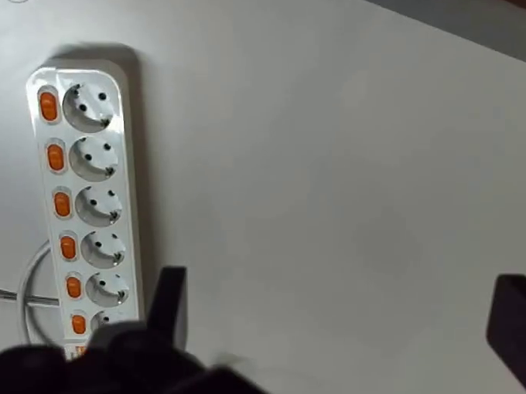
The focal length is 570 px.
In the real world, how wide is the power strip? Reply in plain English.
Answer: 0.076 m, roughly.
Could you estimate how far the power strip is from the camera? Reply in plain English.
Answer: Around 0.489 m.
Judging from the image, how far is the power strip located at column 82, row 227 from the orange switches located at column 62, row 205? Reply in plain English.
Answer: Best guess: 0.026 m.
